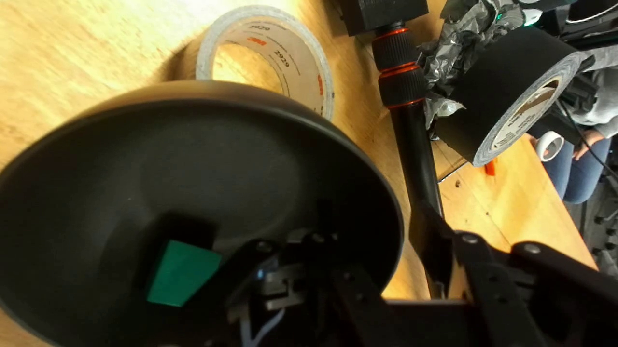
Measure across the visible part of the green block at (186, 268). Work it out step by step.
True span ≈ 3.4 cm
Edge pixels: (174, 306), (194, 245)
Apparent span = √((194 − 174)² + (306 − 245)²) = 64 px
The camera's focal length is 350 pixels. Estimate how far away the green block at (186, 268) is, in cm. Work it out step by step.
Distance = focal length × true span ÷ apparent span = 350 × 3.4 ÷ 64 = 18.6 cm
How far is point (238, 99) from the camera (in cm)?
10.8
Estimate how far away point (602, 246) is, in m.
3.228
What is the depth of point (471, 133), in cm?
30.9
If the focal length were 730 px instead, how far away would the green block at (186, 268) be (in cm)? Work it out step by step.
Distance = focal length × true span ÷ apparent span = 730 × 3.4 ÷ 64 = 38.8 cm
